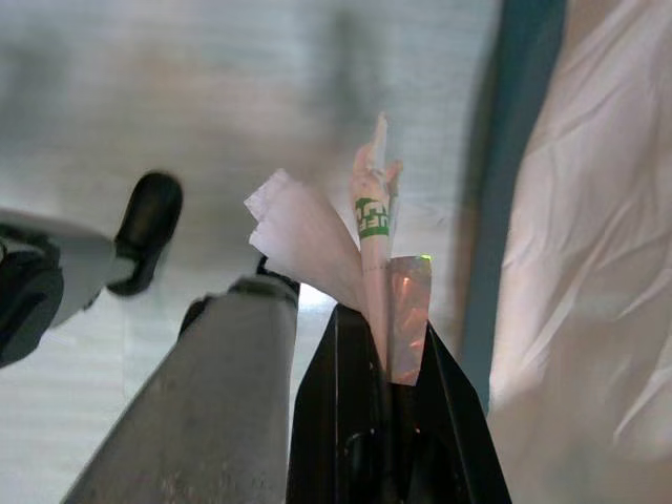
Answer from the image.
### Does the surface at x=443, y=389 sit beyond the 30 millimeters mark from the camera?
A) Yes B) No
A) Yes

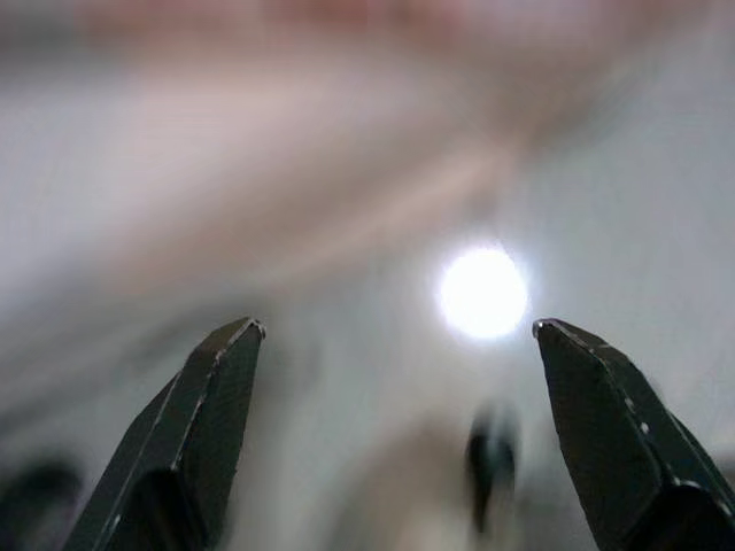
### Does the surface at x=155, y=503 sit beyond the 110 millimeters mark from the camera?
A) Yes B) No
B) No

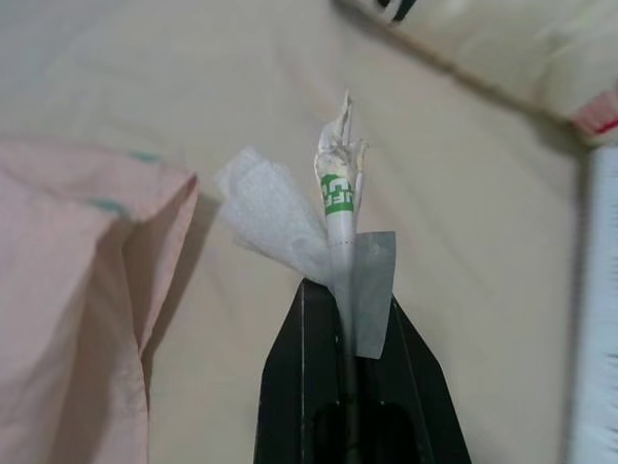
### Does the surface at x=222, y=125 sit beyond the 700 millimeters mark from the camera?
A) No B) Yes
A) No

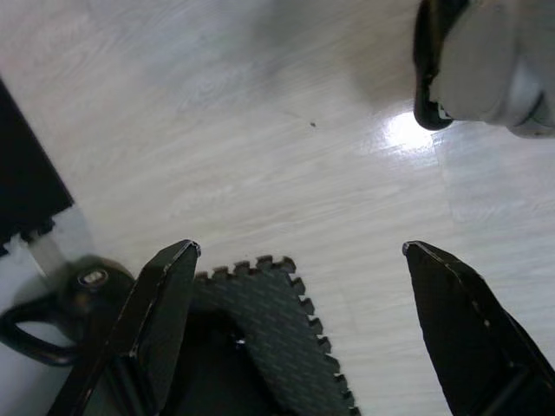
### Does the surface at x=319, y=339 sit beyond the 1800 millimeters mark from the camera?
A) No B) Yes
A) No

